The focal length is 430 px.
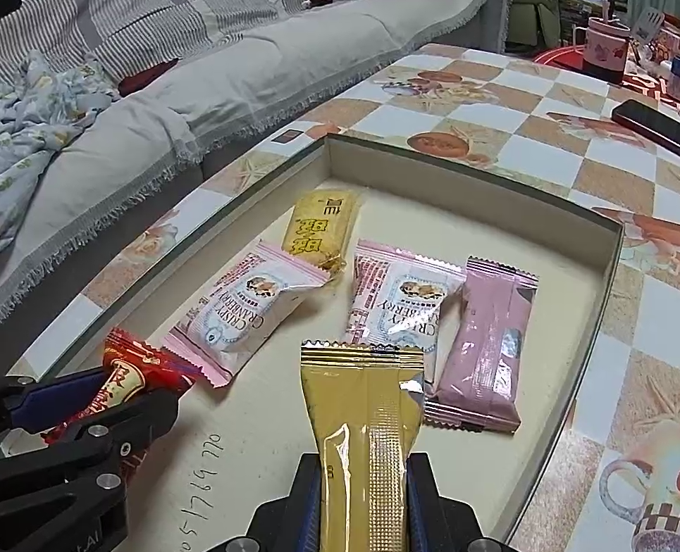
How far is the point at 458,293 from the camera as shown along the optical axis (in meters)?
0.206

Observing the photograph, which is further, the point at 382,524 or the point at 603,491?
the point at 603,491

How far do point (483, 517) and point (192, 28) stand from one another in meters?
1.622

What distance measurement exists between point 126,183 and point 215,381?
2.547ft

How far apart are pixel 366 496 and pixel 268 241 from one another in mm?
198

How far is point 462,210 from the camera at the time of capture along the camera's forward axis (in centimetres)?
26.7

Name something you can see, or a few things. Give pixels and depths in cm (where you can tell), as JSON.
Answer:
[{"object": "shallow cream box", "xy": [606, 268]}, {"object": "plain pink pack", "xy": [483, 352], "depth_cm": 17.5}, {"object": "gold snack pack", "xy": [363, 493], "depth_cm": 9.9}, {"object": "yellow pack", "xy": [320, 221], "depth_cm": 25.5}]

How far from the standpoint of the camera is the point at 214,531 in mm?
146

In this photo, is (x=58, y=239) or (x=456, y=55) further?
(x=58, y=239)

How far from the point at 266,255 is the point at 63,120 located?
2.866 ft

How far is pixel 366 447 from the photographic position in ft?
0.358

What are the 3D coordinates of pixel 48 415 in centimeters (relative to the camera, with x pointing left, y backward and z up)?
(11.2, -13.3, -4.7)

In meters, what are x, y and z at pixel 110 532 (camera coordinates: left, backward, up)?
(0.062, -0.087, -0.063)

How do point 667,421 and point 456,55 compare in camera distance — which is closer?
point 667,421

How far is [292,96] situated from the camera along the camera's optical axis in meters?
1.092

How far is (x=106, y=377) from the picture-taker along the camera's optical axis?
0.515 feet

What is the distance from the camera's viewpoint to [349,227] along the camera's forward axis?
0.252 meters

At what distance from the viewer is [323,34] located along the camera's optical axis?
116.0 centimetres
